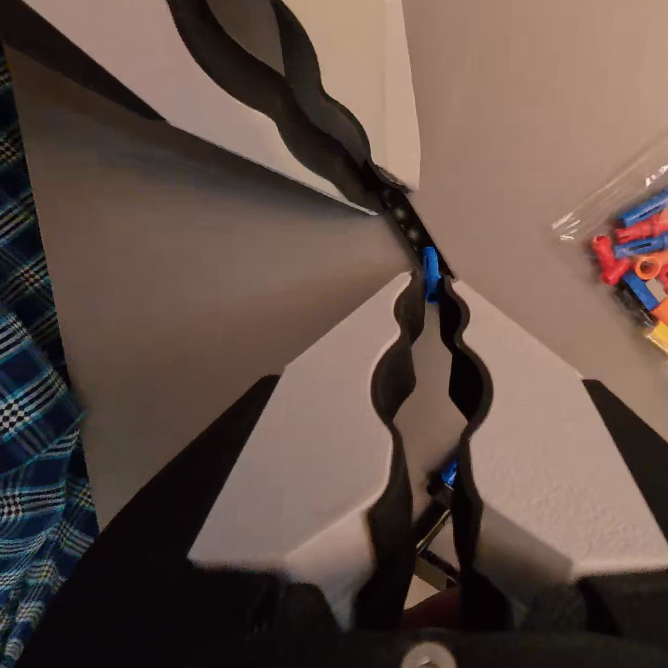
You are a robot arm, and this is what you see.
The beam @ (403, 213) is at a depth of 15.9 centimeters.
From the lens, the surface at (259, 336) is about 19.0 centimeters away.
In camera coordinates, the surface at (582, 223) has a depth of 14.9 centimeters.
The vector from the surface at (619, 119) to the beam @ (403, 213) has a length of 7.3 centimeters.
The surface at (619, 119) is more remote from the camera than the surface at (665, 498) by 7.5 centimeters.
Taking the surface at (538, 110) as the reference, the surface at (305, 280) is farther away by 3.5 centimeters.
